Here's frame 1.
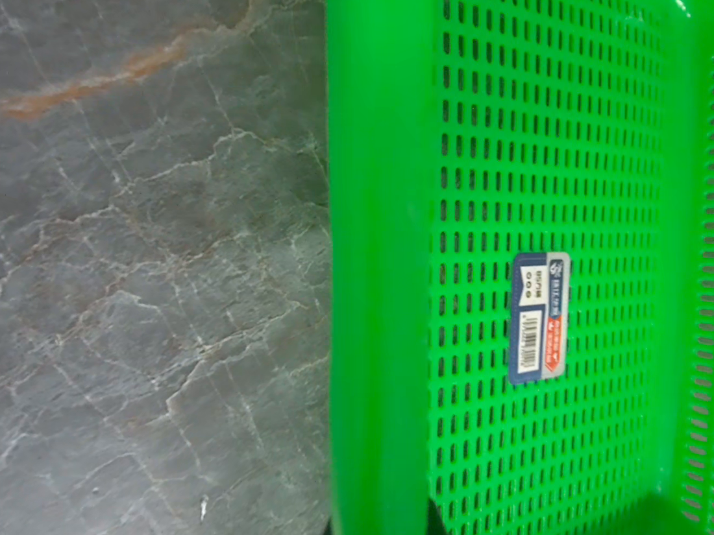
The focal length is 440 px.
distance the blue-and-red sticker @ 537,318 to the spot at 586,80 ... 4 in
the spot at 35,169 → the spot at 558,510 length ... 9 in
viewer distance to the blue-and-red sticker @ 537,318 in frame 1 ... 7 in
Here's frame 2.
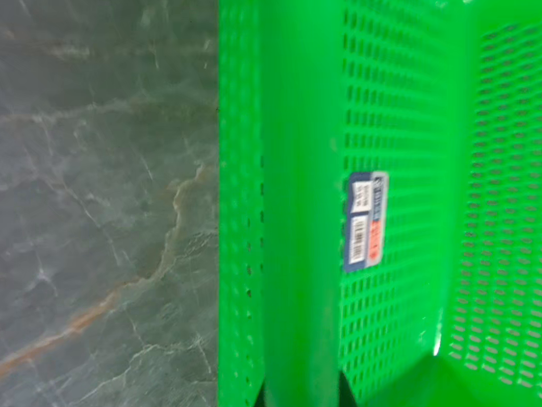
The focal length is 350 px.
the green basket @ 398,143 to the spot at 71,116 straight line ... 6 in
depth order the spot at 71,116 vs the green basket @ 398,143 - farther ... the green basket @ 398,143
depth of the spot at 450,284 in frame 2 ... 9 in
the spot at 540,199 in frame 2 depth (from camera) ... 8 in
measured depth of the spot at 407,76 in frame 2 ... 8 in
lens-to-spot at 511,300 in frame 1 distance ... 7 in
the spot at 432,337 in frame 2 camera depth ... 10 in
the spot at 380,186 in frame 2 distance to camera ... 8 in
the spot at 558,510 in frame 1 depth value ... 8 in
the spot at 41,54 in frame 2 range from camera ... 6 in
